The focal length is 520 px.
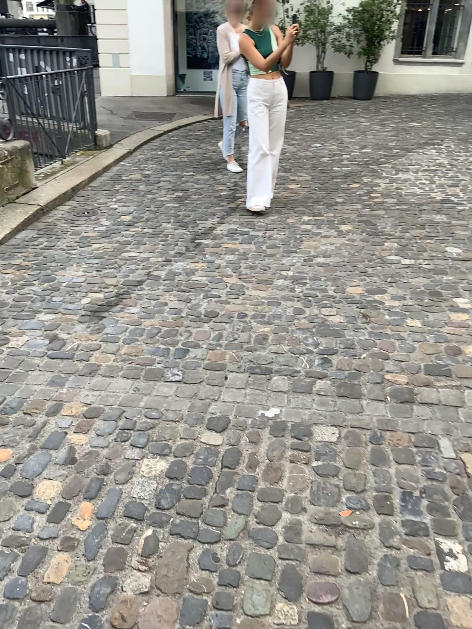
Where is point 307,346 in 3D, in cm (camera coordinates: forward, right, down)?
(276, 38, 20)

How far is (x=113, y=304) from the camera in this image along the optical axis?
325 cm

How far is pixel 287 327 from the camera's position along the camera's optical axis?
294cm

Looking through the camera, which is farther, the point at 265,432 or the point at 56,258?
the point at 56,258

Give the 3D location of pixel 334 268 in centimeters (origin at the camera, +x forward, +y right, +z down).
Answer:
(364, 69, -28)

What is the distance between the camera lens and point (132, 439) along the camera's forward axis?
2164 mm

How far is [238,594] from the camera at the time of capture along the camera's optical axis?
5.04 ft

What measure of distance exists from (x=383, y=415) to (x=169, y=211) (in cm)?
315

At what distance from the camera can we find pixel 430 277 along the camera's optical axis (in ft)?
11.3

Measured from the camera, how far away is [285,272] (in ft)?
11.8

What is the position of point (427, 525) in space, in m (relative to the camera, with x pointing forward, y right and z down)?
(1.74, 0.64, 0.73)

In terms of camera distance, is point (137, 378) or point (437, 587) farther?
point (137, 378)

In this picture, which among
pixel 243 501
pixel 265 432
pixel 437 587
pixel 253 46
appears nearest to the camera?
pixel 437 587

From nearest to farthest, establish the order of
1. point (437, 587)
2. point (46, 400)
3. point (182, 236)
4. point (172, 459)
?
1. point (437, 587)
2. point (172, 459)
3. point (46, 400)
4. point (182, 236)

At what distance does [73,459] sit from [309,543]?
0.96m

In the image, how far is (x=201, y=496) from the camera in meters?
1.89

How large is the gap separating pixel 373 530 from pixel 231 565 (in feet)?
1.59

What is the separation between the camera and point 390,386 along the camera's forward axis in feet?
8.05

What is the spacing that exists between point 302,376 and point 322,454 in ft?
1.78

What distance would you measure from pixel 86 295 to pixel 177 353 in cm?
98

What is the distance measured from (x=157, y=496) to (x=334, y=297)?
1.78m

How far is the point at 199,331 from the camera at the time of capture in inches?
115

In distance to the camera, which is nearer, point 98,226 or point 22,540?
point 22,540
